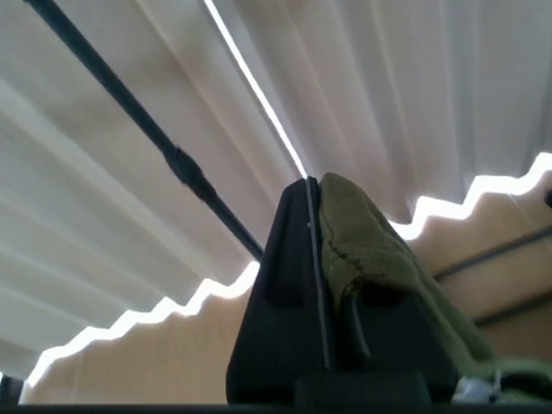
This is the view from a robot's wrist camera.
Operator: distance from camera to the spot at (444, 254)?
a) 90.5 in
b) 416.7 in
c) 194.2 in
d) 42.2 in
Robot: d) 42.2 in
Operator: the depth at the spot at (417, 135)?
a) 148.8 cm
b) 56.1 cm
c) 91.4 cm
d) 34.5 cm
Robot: c) 91.4 cm
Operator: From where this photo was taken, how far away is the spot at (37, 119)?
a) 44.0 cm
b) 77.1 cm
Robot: b) 77.1 cm
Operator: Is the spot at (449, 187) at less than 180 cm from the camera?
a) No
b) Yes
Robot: b) Yes
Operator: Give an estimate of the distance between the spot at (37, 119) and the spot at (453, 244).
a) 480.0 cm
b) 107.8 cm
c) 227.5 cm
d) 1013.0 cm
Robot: b) 107.8 cm
